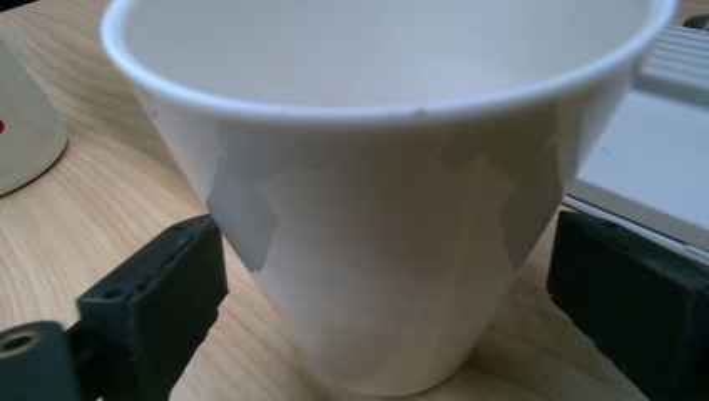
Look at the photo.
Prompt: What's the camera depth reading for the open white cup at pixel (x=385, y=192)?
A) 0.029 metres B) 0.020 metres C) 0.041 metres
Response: C

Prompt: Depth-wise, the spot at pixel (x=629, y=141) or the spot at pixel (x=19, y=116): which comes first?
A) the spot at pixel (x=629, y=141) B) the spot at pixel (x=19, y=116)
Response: A

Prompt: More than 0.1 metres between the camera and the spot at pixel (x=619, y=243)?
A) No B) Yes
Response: A

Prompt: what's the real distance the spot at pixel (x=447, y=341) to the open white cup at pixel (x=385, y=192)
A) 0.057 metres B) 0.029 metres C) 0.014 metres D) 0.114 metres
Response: A

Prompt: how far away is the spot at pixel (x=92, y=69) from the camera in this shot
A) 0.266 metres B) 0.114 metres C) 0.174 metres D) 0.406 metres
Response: A

